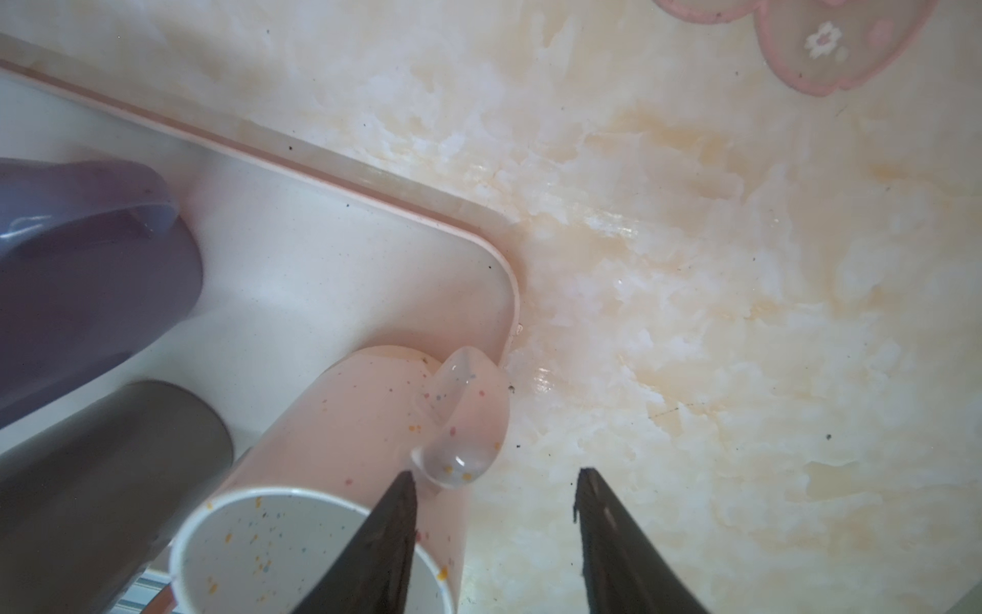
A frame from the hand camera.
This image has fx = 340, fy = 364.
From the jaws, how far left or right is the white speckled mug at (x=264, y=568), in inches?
3.4 in left

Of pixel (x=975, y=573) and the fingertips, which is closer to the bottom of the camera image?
pixel (x=975, y=573)

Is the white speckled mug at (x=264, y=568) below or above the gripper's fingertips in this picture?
below

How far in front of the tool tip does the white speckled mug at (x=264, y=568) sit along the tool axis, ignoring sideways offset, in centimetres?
1.1 cm

